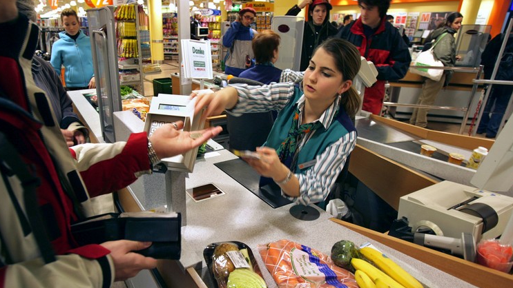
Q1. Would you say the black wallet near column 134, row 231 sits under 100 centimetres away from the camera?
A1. yes

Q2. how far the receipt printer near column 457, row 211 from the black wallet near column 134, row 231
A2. The segment joining the receipt printer near column 457, row 211 and the black wallet near column 134, row 231 has a length of 88.1 centimetres.

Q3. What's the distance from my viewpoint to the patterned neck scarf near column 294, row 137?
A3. From where the picture was taken, the patterned neck scarf near column 294, row 137 is about 128.2 centimetres away.

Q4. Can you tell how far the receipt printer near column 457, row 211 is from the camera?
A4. From the lens, the receipt printer near column 457, row 211 is about 109.0 centimetres away.

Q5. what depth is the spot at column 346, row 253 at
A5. From where the picture was taken, the spot at column 346, row 253 is about 93.4 centimetres away.

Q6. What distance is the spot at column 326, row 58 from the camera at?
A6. The camera is separated from the spot at column 326, row 58 by 117.4 centimetres.

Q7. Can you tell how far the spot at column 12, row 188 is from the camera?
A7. Looking through the camera, the spot at column 12, row 188 is about 57.2 centimetres away.

